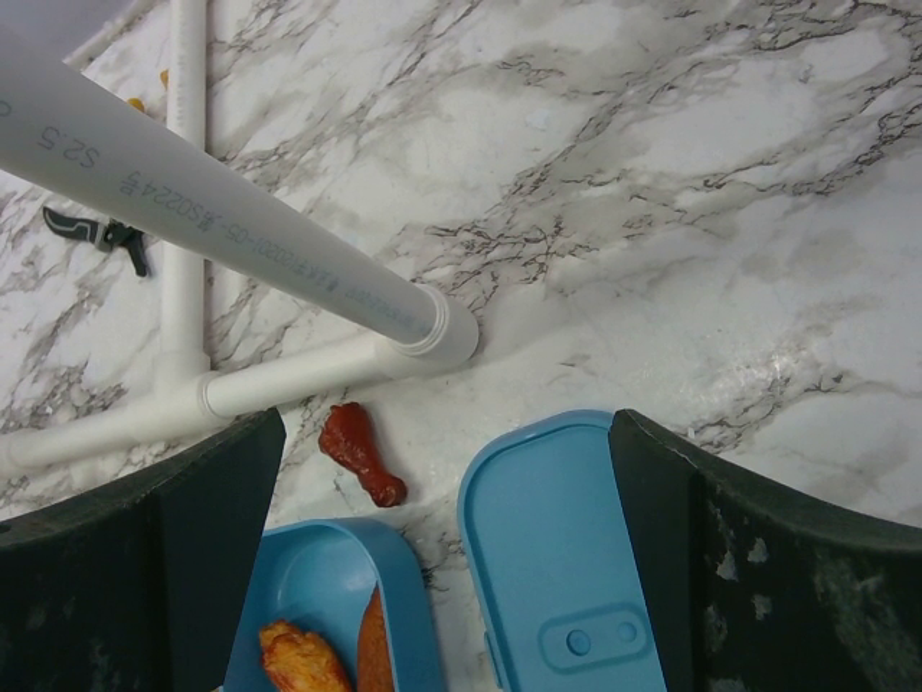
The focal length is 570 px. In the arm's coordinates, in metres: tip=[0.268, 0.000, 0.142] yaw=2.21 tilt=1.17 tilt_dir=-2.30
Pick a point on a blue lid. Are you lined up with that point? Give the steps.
Blue lid: at (539, 505)
Going straight down, the gripper lands at: (569, 453)
Error right in the picture ≈ -0.016 m
Error up in the picture ≈ -0.023 m
Picture right, in the arm's axes = (cos(yaw), sin(yaw)) = (cos(2.21), sin(2.21)) = (-0.597, 0.803)
Picture up, in the arm's axes = (-sin(yaw), cos(yaw)) = (-0.803, -0.597)
Move = error right × picture right + error up × picture up = -0.016 × (-0.597, 0.803) + (-0.023) × (-0.803, -0.597) = (0.028, 0.001) m
Target = tip + move = (0.268, 0.000) + (0.028, 0.001) = (0.296, 0.001) m
Length of the move = √(0.028² + 0.001²) = 0.028 m
Lined up (within 0.02 m)? 0.028 ≥ 0.02, so no
